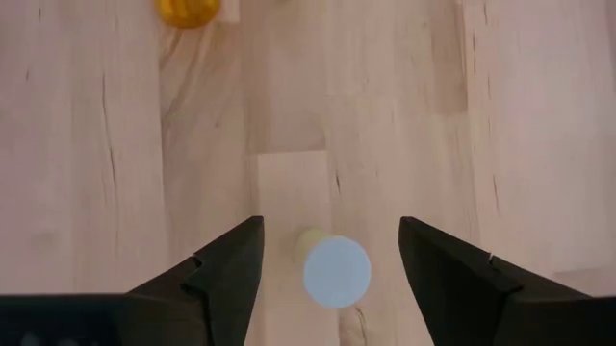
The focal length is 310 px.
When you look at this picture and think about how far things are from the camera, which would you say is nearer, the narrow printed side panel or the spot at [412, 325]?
Not in the image
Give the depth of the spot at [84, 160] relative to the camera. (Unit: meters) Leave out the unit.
0.164
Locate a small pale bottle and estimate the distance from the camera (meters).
[335, 271], 0.116 meters
